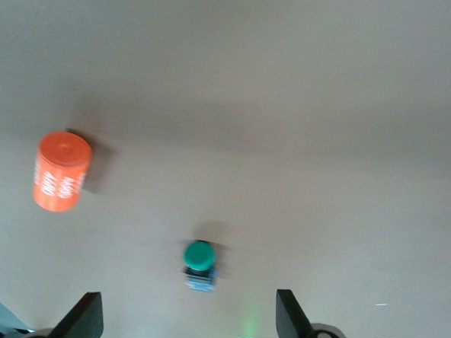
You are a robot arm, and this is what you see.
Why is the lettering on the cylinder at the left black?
The lettering on that cylinder is actually white, not black.
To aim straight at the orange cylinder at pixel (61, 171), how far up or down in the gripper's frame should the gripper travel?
up: 0.066 m
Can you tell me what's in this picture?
An orange cylindrical container with white lettering and a small item with a teal top sit on a plain grey surface, with dark gripper fingers at the bottom edge.
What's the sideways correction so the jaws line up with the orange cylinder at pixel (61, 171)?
left: 0.129 m
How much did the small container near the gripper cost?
The photo can't show what it cost.
